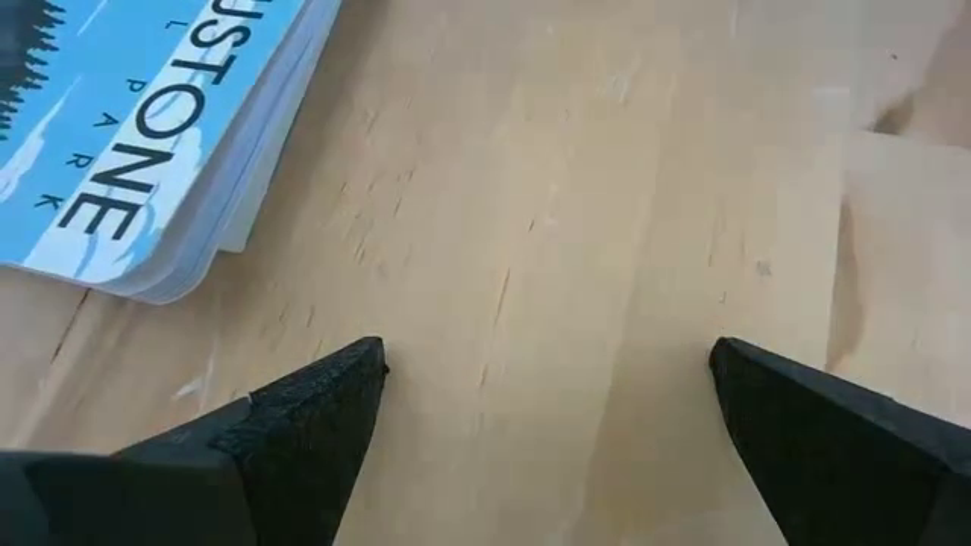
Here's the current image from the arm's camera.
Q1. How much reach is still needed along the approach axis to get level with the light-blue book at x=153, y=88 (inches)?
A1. Looks like 0.8 in.

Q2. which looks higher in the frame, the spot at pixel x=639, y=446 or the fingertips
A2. The fingertips are higher in the frame.

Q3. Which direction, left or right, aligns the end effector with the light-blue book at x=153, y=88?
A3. For the light-blue book at x=153, y=88, it's left.

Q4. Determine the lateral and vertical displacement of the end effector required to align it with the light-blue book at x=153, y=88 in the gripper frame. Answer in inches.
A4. It's 3.4 in left and 2.3 in up in the gripper's frame.

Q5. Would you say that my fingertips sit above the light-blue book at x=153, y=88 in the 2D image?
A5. No.

